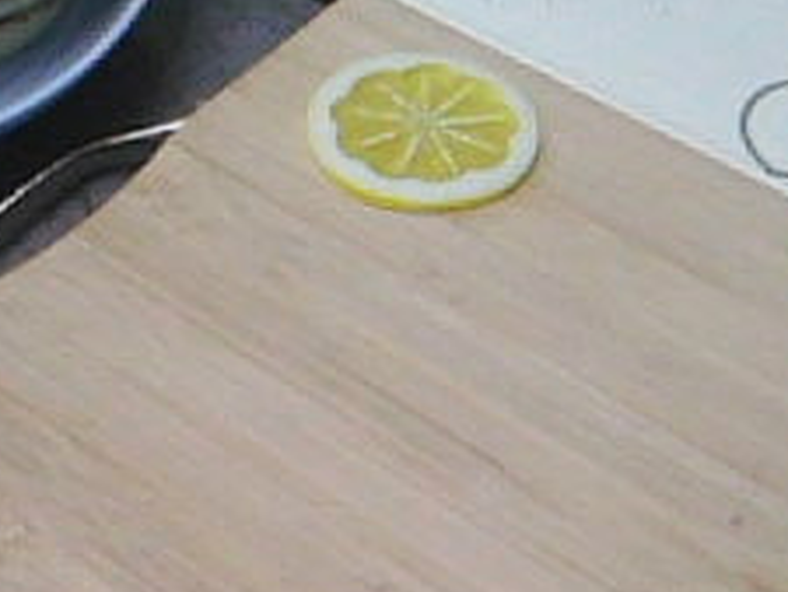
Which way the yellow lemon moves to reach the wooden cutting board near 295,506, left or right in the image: left.
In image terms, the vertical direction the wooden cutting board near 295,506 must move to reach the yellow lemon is up.
